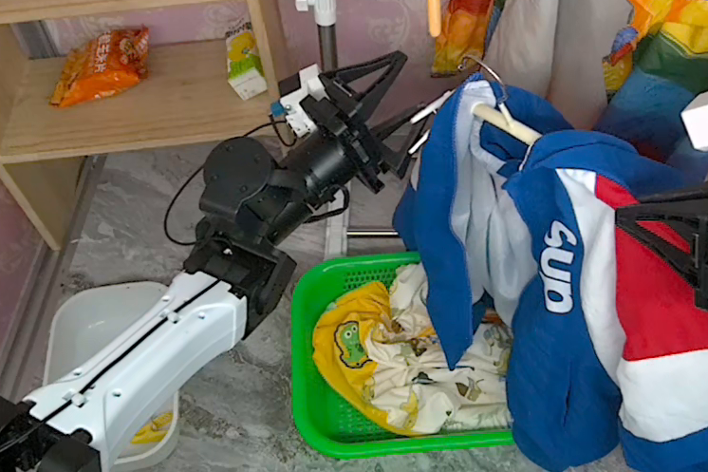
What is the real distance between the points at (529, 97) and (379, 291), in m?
0.39
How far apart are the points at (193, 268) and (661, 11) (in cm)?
53.0
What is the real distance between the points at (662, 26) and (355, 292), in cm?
50.4
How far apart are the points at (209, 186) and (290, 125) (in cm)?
15.5
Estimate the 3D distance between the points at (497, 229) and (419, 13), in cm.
42.8
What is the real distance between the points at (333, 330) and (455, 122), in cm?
37.3
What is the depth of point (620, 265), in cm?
55.0
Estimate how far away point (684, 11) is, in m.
0.71
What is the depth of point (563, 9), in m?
0.90
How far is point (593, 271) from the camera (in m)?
0.57
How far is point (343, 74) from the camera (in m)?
0.64
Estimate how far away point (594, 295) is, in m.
0.58
